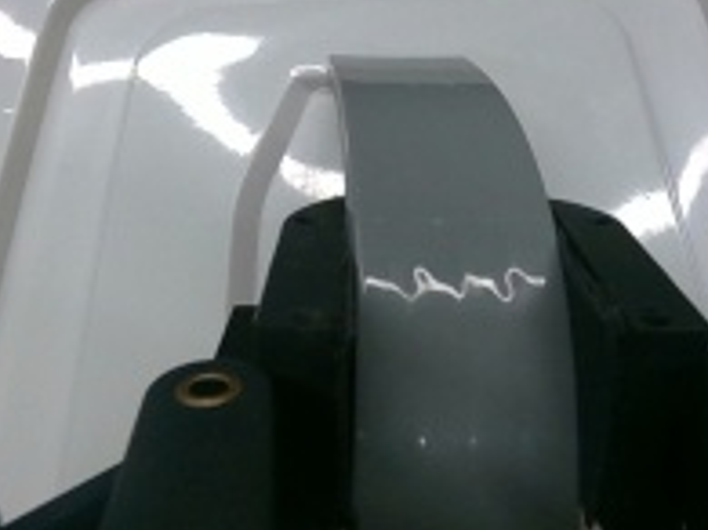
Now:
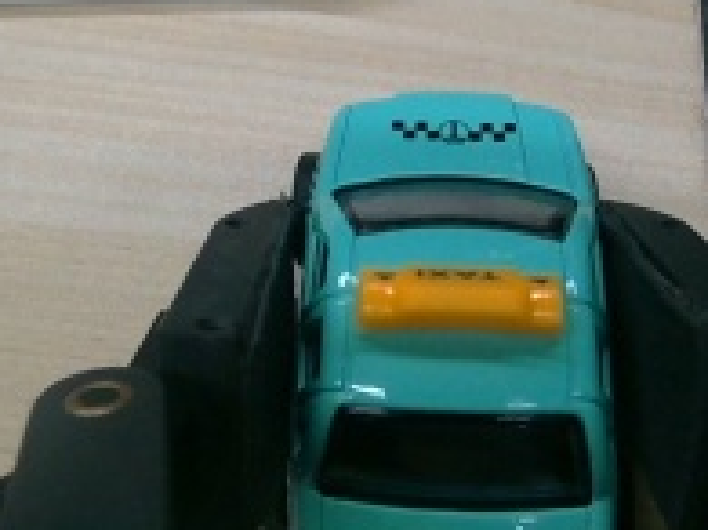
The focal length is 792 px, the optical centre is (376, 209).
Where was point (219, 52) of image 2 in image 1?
out of view
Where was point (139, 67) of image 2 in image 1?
out of view
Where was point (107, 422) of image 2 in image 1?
on the gripper
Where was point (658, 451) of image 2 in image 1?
on the gripper
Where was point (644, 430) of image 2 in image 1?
on the gripper
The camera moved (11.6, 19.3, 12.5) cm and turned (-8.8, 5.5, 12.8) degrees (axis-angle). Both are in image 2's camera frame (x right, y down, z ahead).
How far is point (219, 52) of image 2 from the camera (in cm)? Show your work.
In image 1: out of view, so can't triangulate
Estimated depth ≈ 13.5 cm
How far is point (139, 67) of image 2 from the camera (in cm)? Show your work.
In image 1: out of view, so can't triangulate
Estimated depth ≈ 13.4 cm
